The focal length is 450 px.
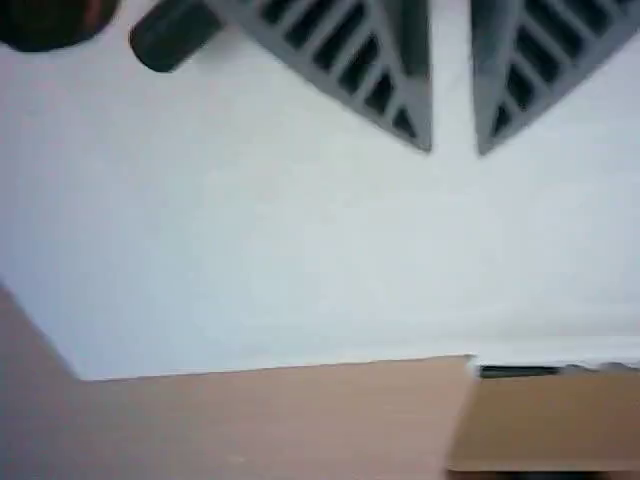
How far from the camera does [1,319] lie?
0.228 meters

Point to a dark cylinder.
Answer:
[171, 33]
